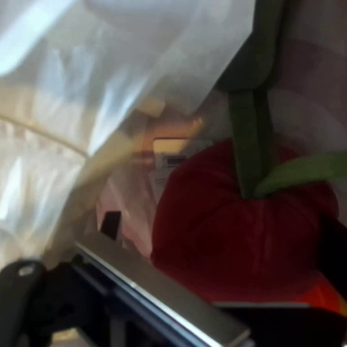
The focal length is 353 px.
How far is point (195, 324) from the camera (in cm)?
7.5
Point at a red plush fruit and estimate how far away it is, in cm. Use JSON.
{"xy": [245, 226], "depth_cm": 14.6}
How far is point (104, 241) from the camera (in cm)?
11.7
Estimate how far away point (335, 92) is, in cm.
15.3
